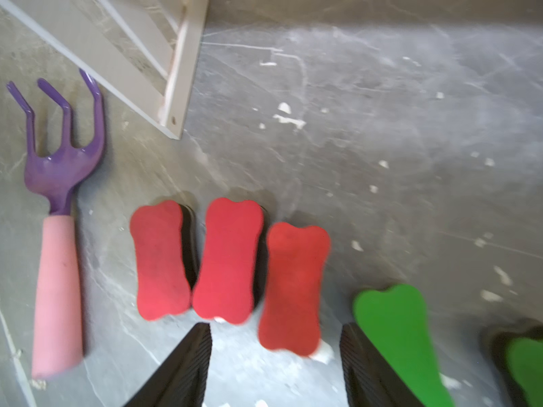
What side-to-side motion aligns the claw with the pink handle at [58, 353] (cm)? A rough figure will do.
Left 14 cm.
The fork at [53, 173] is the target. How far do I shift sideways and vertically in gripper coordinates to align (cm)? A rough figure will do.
Left 18 cm; up 3 cm.
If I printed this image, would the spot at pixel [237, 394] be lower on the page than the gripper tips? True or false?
True.
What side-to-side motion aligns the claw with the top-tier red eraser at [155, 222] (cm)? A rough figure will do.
Left 8 cm.
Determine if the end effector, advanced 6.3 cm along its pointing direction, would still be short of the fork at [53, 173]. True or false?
True.
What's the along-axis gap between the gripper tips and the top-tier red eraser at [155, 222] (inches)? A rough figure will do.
~3 in.
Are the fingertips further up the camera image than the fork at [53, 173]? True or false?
False.
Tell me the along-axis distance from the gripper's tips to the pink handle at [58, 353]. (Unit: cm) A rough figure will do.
~3 cm.
